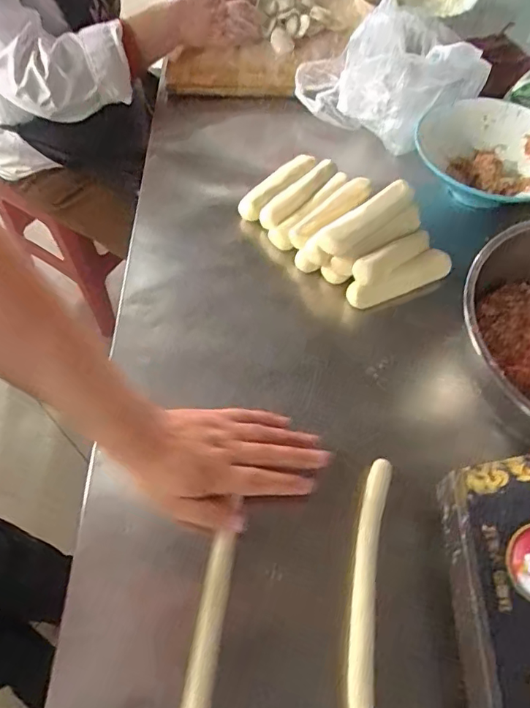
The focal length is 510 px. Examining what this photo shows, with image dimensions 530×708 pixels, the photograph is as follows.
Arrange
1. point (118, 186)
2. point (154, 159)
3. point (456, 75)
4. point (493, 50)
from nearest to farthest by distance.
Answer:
point (456, 75) → point (154, 159) → point (493, 50) → point (118, 186)

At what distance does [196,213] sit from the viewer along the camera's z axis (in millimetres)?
691

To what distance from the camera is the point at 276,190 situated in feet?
2.026

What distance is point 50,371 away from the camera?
1.381ft

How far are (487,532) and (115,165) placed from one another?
98.0 centimetres

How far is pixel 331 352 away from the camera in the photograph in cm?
56.9

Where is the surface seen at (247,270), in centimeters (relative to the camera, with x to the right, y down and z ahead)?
(-2.2, -10.4, 63.9)

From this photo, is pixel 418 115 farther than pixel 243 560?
Yes

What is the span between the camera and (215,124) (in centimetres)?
82.7

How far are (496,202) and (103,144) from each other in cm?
77.3

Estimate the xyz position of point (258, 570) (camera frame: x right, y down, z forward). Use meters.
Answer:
(-0.006, 0.198, 0.461)

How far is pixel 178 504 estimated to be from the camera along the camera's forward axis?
1.454 ft

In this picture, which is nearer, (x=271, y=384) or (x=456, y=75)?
(x=271, y=384)

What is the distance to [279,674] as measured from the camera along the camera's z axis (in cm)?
42.9

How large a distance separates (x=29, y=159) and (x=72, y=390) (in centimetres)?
78.2

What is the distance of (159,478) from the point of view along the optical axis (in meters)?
0.441

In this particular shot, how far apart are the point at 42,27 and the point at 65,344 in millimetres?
622

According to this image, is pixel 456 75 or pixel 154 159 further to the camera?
pixel 154 159

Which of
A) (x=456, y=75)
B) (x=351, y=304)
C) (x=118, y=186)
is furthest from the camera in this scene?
(x=118, y=186)

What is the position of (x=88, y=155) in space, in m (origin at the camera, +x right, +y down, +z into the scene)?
(-0.365, -0.411, 1.056)

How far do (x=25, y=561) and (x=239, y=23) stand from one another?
93.2 cm

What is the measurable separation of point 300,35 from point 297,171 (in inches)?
12.89

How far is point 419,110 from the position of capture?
660mm
